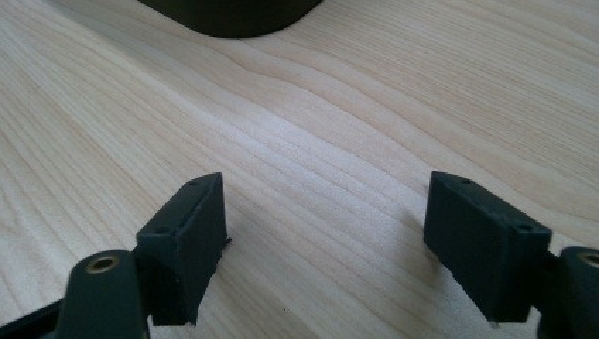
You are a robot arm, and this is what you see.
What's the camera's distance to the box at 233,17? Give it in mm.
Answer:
147mm
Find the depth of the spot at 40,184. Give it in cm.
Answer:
11.5cm
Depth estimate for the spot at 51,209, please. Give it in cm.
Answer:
11.0cm
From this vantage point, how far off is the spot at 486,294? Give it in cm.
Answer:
6.6cm
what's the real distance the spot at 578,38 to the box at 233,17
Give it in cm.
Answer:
17.6cm
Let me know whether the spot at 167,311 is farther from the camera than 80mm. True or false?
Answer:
false
